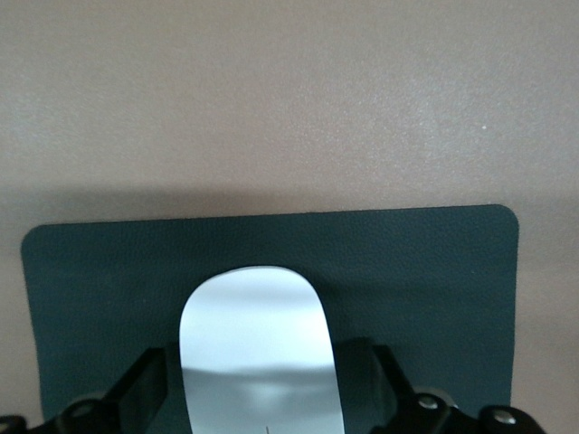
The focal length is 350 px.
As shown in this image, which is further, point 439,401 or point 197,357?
point 197,357

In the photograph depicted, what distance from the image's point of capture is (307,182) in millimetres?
143

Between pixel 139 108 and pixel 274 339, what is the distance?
10.6cm

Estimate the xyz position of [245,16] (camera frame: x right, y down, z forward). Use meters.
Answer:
(-0.018, -0.078, 0.132)

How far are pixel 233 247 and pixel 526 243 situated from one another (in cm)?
12.5

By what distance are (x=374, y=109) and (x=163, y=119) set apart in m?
0.08

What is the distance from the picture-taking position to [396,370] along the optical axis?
0.13 metres

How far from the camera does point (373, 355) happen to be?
0.459 feet

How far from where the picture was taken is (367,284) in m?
0.15

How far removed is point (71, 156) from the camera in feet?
0.45

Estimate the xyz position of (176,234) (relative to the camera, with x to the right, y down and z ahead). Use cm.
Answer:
(-4.7, 0.6, 14.3)

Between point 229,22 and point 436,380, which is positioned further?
point 436,380

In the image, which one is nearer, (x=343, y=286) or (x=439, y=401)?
(x=439, y=401)

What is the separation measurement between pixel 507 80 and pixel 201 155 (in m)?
0.13

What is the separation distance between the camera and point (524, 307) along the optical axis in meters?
0.15

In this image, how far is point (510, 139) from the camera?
0.14 m

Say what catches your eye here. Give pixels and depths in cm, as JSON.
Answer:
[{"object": "white mouse", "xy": [256, 344], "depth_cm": 14.1}]

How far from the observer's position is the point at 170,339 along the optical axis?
0.15m
